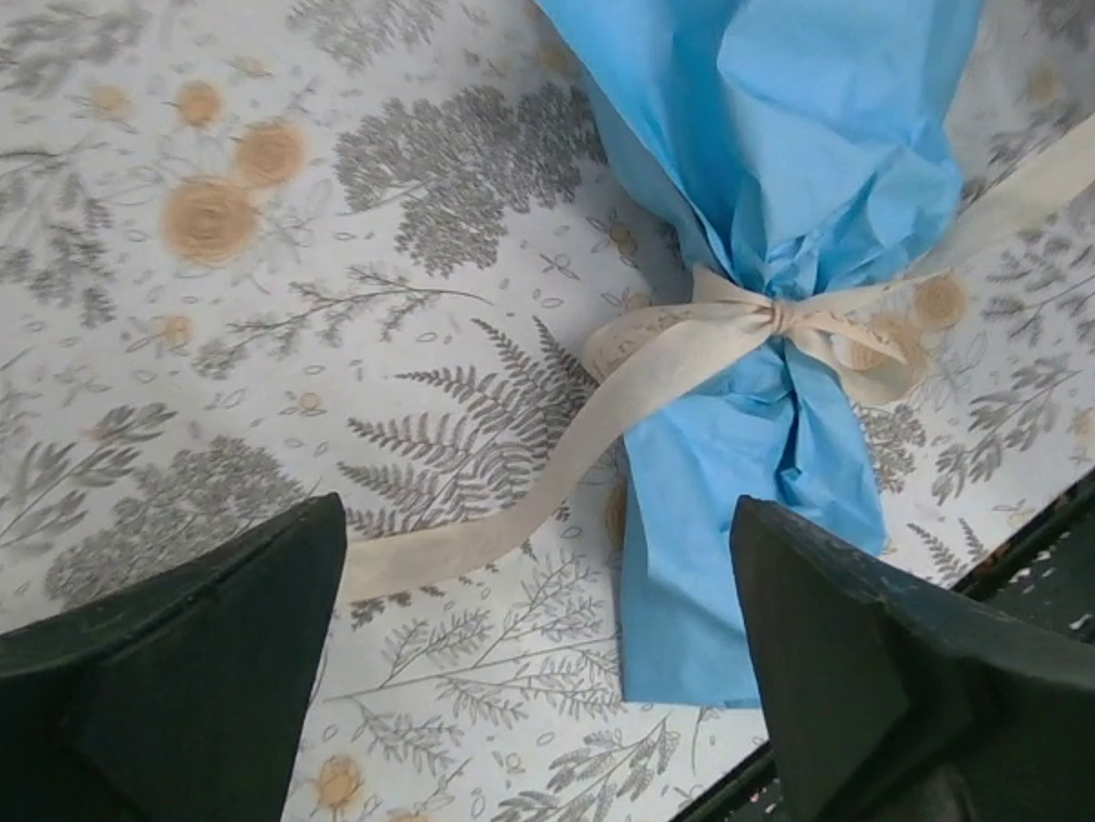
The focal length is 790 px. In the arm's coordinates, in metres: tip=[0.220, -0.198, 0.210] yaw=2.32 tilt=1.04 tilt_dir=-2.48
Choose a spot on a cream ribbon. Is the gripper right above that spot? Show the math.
Cream ribbon: at (661, 348)
Where the gripper would land: (470, 532)
Error right in the picture ≈ 0.067 m
Error up in the picture ≈ 0.069 m
Picture right, in the arm's axes = (cos(yaw), sin(yaw)) = (cos(2.32), sin(2.32)) = (-0.681, 0.732)
Picture up, in the arm's axes = (-sin(yaw), cos(yaw)) = (-0.732, -0.681)
Move = error right × picture right + error up × picture up = 0.067 × (-0.681, 0.732) + 0.069 × (-0.732, -0.681) = (-0.096, 0.002) m
Goal = tip + move = (0.220, -0.198) + (-0.096, 0.002) = (0.124, -0.196) m
Distance to move = √((-0.096)² + 0.002²) = 0.096 m
Lined up (within 0.02 m)? 0.096 ≥ 0.02, so no
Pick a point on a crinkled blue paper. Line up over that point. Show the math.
Crinkled blue paper: at (773, 79)
Where the gripper would land: (470, 532)
Error right in the picture ≈ 0.105 m
Error up in the picture ≈ 0.167 m
Picture right, in the arm's axes = (cos(yaw), sin(yaw)) = (cos(2.32), sin(2.32)) = (-0.681, 0.732)
Picture up, in the arm's axes = (-sin(yaw), cos(yaw)) = (-0.732, -0.681)
Move = error right × picture right + error up × picture up = 0.105 × (-0.681, 0.732) + 0.167 × (-0.732, -0.681) = (-0.194, -0.037) m
Goal = tip + move = (0.220, -0.198) + (-0.194, -0.037) = (0.026, -0.235) m
Distance to move = √((-0.194)² + (-0.037)²) = 0.197 m
Lined up to begin with (within 0.02 m)? 0.197 ≥ 0.02, so no
